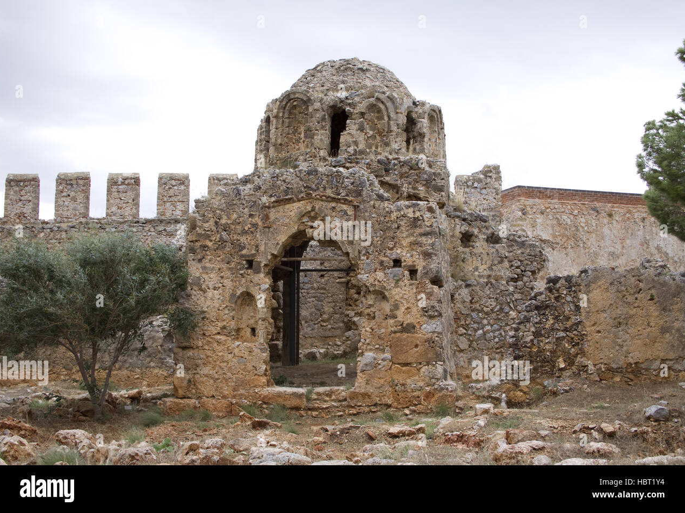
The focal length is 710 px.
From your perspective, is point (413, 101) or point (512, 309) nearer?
point (512, 309)

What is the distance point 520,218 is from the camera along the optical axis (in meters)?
23.1

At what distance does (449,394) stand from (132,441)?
468 cm

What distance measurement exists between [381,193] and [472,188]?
1209 cm

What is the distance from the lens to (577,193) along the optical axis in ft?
78.3

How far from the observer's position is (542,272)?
15.1 meters

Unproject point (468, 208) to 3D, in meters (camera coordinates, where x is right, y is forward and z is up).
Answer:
(2.68, 15.16, 1.02)

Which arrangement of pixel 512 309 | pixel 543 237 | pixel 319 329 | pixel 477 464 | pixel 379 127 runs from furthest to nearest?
pixel 543 237, pixel 319 329, pixel 379 127, pixel 512 309, pixel 477 464

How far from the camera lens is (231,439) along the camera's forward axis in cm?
955

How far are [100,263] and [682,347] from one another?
29.6ft

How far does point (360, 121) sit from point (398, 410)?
6.96 meters

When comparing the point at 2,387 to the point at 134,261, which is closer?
the point at 134,261

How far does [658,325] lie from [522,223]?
12241 mm

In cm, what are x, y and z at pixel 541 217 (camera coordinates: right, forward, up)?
(651, 2330, 127)

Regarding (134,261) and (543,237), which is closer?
(134,261)

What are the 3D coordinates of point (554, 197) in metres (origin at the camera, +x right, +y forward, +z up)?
(6.98, 23.53, 1.96)

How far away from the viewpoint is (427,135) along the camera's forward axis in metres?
15.9

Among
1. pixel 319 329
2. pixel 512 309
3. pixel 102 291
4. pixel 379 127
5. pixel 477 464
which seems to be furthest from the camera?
pixel 319 329

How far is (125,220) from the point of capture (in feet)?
71.0

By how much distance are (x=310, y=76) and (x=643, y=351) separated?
9561 mm

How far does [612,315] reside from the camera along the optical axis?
1151 cm

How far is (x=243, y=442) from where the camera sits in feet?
29.4

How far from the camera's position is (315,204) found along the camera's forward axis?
11914 mm
